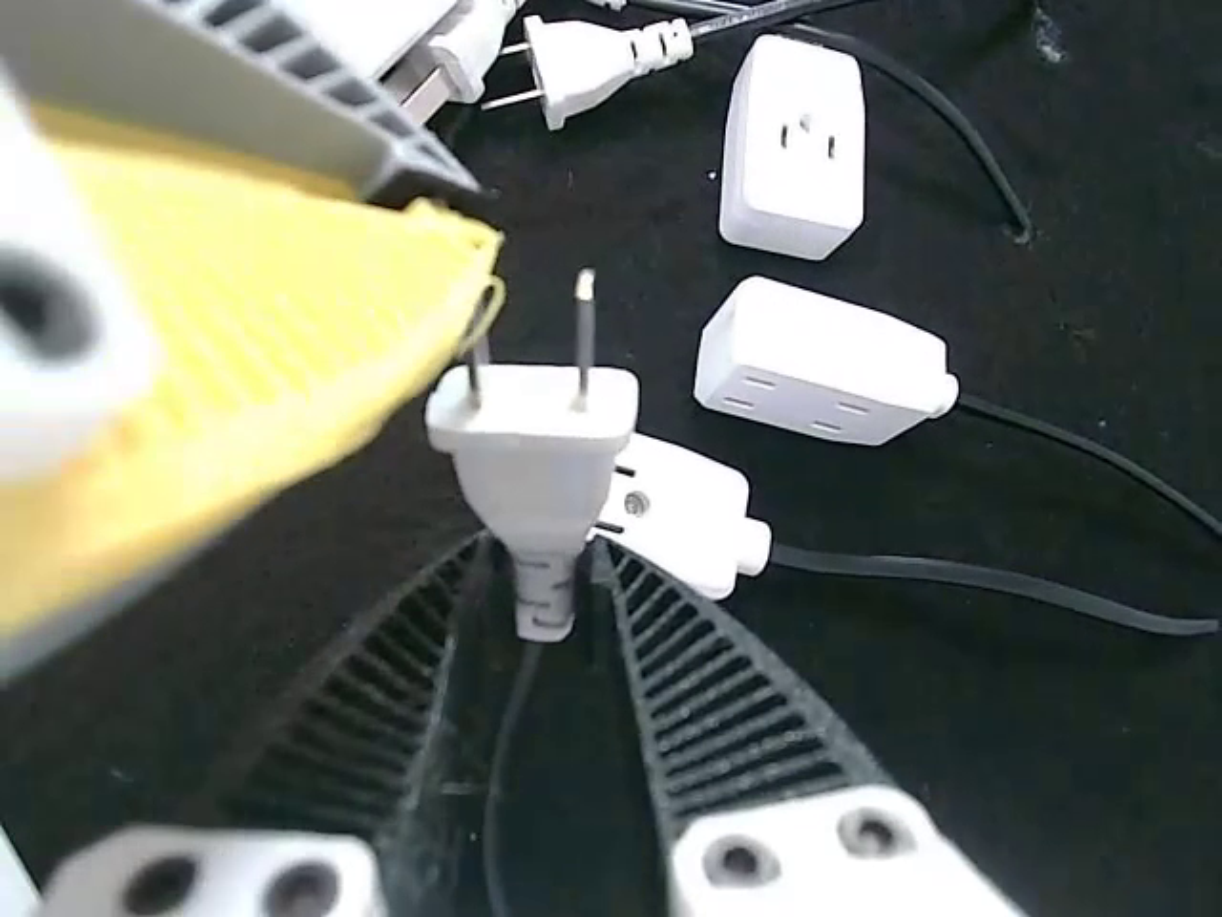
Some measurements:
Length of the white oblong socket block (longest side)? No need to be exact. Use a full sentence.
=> The longest measurement of the white oblong socket block is around 6 cm.
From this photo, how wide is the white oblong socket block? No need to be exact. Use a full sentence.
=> The width of the white oblong socket block is 3 cm.
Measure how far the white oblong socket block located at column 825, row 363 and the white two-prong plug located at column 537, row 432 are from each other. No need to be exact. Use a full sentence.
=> The actual distance between the white oblong socket block and the white two-prong plug is close to 9 cm.
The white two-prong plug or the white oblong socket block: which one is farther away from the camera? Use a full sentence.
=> Measured from the camera, the farther of the white two-prong plug and the white oblong socket block is the white oblong socket block.
